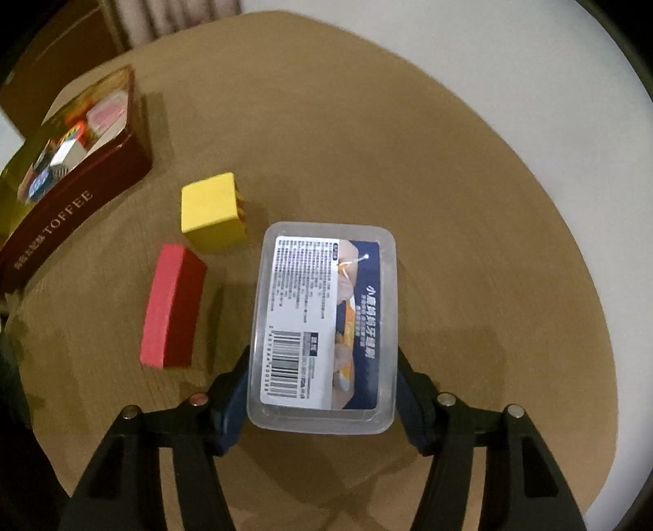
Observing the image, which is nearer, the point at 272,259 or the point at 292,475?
the point at 272,259

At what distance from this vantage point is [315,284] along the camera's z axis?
0.322 feet

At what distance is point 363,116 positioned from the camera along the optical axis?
0.207 m

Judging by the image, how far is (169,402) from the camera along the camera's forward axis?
0.139m

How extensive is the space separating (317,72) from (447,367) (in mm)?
333

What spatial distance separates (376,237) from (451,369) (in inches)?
4.75

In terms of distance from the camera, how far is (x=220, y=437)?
0.063 m

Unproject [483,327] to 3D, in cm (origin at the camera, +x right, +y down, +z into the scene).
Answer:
(12.1, 3.5, 17.0)

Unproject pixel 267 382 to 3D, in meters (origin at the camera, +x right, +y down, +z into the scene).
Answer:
(-0.023, 0.038, 0.089)

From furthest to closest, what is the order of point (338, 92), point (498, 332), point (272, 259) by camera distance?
point (338, 92) → point (498, 332) → point (272, 259)

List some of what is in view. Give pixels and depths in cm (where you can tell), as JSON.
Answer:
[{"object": "yellow cube", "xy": [209, 212], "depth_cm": 13.3}, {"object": "red block", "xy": [172, 311], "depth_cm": 11.7}, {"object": "clear plastic box", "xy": [327, 323]}]

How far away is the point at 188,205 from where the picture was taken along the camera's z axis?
13.3 centimetres

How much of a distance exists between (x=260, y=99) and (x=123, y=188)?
0.162 metres

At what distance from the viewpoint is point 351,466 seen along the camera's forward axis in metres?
0.141

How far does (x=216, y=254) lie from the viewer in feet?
0.539

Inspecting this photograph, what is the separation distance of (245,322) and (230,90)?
0.828 ft

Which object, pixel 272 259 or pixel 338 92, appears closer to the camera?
pixel 272 259

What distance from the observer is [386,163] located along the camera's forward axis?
0.635 feet
